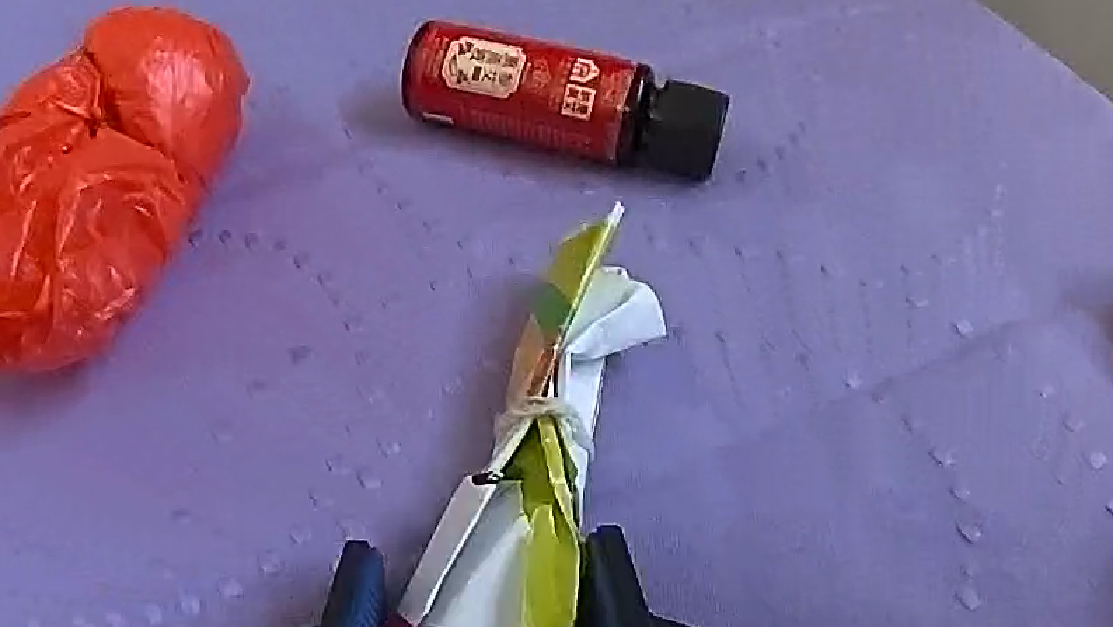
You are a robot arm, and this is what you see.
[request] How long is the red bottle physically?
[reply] approx. 0.070 m
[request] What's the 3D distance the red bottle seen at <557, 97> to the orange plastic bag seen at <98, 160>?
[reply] approx. 0.094 m
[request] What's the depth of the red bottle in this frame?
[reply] approx. 0.176 m
